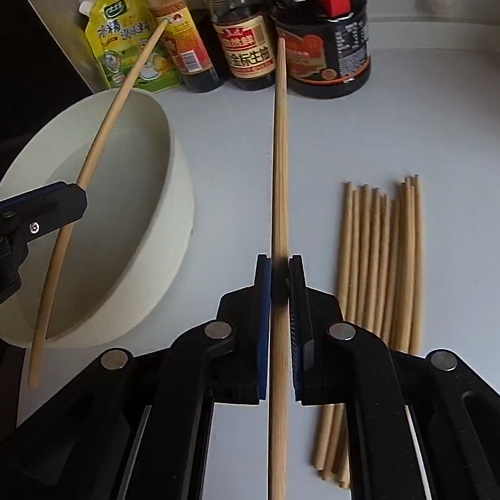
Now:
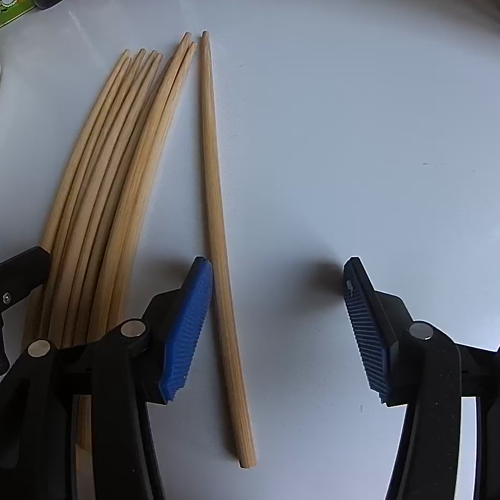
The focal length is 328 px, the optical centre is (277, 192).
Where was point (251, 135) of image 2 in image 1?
[467, 266]
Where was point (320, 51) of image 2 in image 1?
[493, 197]
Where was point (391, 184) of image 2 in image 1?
out of view
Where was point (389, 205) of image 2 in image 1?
out of view
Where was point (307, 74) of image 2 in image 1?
[489, 218]
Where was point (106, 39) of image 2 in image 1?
[315, 160]
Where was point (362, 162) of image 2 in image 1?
out of view
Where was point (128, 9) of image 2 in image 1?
[322, 127]
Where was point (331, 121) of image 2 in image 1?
out of view
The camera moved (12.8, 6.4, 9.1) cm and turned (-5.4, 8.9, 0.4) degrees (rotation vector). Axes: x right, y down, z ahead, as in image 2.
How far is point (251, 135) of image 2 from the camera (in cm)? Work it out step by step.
Same point in image 1: (467, 266)
Lens distortion: too large to triangulate
Depth ≈ 16.0 cm
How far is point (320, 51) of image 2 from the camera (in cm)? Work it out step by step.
Same point in image 1: (493, 197)
Lens distortion: too large to triangulate
Depth ≈ 18.4 cm
